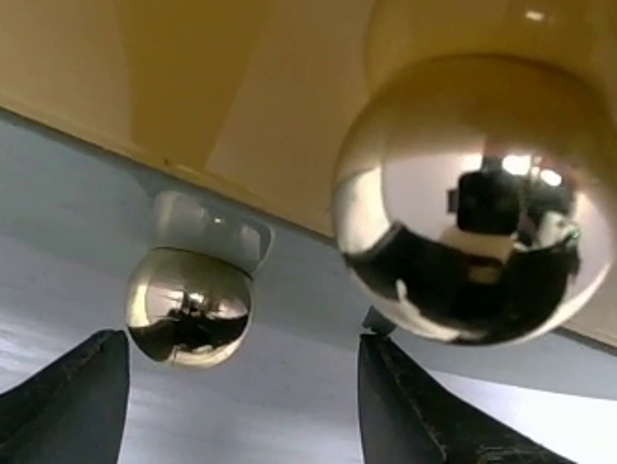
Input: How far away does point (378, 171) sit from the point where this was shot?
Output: ~2.5 inches
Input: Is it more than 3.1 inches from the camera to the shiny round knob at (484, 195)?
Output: No
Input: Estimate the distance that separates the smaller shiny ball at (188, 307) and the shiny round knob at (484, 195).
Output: ~2.9 inches
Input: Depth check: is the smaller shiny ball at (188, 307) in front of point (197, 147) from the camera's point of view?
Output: No
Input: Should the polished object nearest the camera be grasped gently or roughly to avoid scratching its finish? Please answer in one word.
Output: Gently
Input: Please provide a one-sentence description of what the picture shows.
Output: Two shiny, gold-toned rounded objects resembling knobs appear near a yellowish-brown surface and a grey surface, with two dark gripper fingers visible at the bottom edge.
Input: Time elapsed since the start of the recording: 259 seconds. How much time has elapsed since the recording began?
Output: 259 seconds
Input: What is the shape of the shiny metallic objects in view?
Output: Rounded, like balls
